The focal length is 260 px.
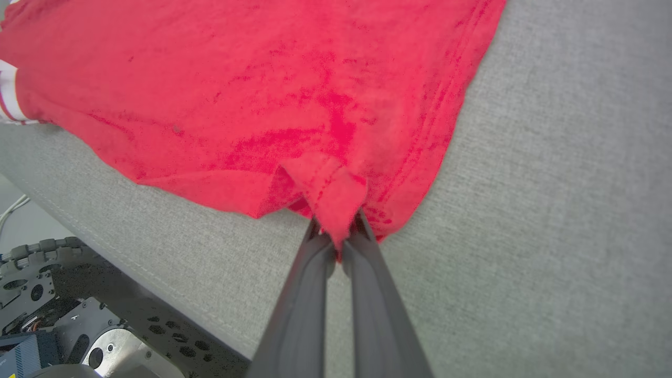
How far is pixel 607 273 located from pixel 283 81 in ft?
0.659

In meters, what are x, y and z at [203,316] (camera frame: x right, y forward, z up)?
(-0.078, 0.150, -0.079)

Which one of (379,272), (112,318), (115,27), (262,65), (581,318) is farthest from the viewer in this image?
(112,318)

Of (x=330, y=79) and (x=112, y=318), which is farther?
(x=112, y=318)

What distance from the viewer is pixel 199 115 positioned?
0.164m

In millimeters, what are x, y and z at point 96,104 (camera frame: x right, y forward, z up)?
(-176, 183, 60)

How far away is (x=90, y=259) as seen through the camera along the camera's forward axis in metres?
0.433

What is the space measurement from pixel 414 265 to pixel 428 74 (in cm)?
10.8

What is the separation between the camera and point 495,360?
0.116 meters

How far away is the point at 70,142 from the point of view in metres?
0.184

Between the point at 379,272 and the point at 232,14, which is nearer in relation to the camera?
the point at 379,272

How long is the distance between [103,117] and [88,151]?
27 mm

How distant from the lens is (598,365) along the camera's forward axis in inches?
4.29

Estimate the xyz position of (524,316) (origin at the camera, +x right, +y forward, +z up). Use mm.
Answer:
(91, 118, -63)

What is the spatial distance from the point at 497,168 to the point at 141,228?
0.218m

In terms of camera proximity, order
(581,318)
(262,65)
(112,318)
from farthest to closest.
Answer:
(112,318) > (262,65) > (581,318)

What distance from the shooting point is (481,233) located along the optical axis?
0.128 metres

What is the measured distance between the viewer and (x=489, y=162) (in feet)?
0.439

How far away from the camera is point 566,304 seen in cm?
11.6

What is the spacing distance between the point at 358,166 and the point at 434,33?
0.323 ft

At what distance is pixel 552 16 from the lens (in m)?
0.155

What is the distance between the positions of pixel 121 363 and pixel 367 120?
0.460 m

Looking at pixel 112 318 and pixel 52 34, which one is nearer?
pixel 52 34
